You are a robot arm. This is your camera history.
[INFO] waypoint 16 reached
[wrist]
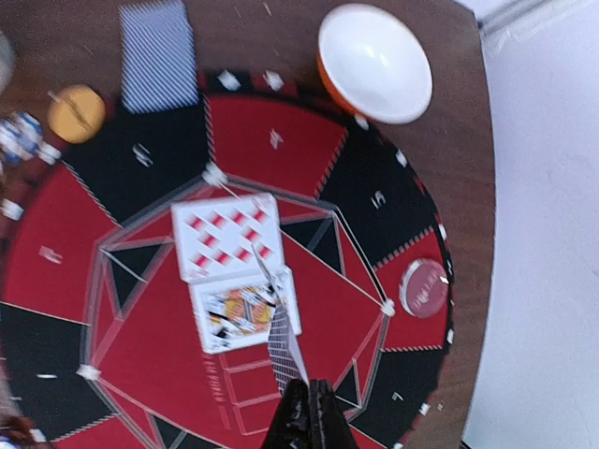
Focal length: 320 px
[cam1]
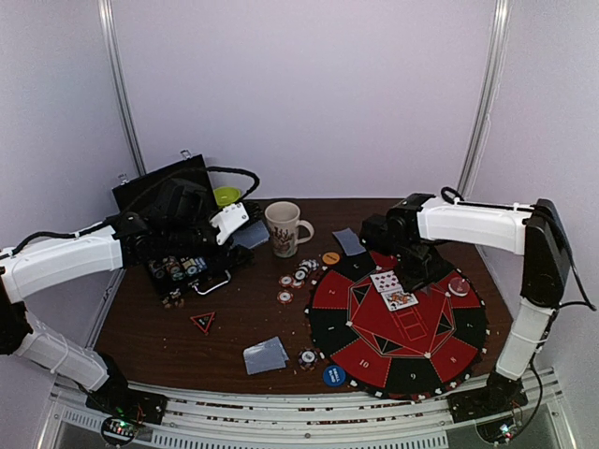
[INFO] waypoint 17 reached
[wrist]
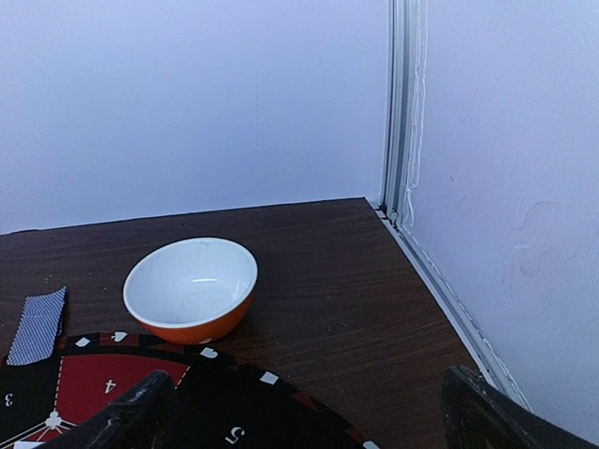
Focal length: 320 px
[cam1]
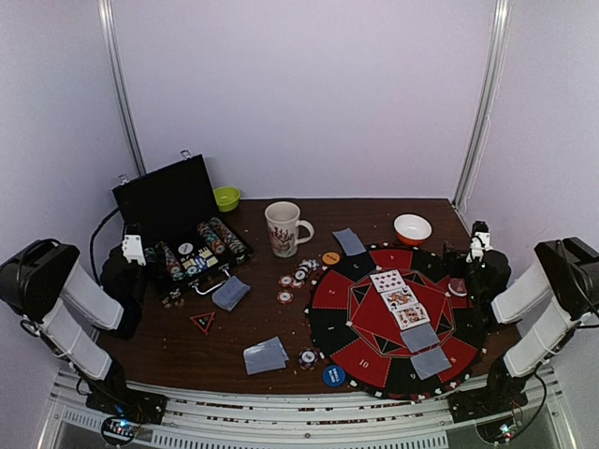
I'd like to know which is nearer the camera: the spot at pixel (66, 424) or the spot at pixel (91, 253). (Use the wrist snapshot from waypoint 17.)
spot at pixel (66, 424)

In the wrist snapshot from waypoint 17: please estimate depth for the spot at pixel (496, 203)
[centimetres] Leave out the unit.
27.8

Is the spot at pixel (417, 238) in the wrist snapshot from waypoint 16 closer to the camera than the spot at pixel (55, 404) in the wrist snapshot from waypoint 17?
Nope.

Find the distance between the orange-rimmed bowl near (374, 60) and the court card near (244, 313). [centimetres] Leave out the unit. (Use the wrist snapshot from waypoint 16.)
27.2

